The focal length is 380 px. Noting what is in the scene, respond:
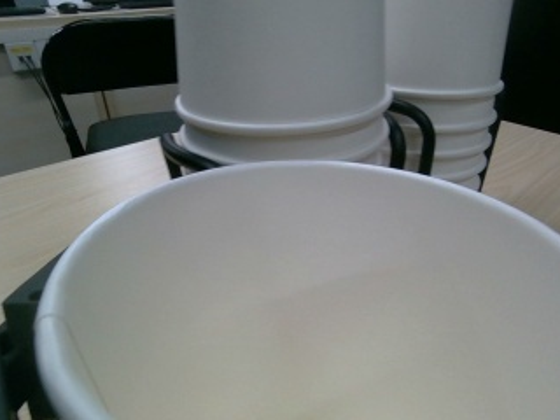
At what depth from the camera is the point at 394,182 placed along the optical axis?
92 mm

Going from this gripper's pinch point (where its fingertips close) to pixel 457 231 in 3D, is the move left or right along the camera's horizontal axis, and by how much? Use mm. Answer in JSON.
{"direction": "right", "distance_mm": 33}

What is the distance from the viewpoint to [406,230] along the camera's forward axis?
92 millimetres

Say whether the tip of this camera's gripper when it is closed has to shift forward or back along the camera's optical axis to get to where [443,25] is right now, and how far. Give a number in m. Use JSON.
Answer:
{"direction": "forward", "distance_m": 0.066}

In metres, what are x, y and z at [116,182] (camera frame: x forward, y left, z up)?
(0.398, 0.175, 0.029)

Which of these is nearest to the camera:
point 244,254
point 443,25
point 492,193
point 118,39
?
point 244,254

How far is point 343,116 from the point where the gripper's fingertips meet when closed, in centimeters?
4.3

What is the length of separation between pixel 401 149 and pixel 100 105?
1.493 metres

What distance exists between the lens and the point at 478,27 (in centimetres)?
17.9

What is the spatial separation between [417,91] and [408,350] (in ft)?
0.450

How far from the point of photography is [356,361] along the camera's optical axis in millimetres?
99

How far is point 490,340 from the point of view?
0.261 feet

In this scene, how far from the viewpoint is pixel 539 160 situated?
1.419ft

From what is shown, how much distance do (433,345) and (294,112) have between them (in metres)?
0.077

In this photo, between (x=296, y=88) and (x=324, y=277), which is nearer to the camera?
(x=324, y=277)

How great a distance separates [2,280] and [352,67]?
11.30 inches

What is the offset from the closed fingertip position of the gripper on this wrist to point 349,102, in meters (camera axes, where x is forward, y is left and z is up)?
(0.014, -0.016, 0.042)

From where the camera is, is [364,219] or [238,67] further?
[238,67]

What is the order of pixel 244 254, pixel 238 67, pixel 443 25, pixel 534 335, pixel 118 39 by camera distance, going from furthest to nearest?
1. pixel 118 39
2. pixel 443 25
3. pixel 238 67
4. pixel 244 254
5. pixel 534 335

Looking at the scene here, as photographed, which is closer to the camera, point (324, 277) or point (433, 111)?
point (324, 277)

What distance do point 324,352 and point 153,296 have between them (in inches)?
1.91

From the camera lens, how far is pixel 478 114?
0.649 feet

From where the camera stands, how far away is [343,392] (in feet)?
0.331

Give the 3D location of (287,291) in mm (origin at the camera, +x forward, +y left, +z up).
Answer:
(100, -2, -21)

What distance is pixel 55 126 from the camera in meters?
1.330

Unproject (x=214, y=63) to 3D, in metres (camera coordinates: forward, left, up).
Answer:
(0.122, 0.021, 0.048)

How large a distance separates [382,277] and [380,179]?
2.5 cm
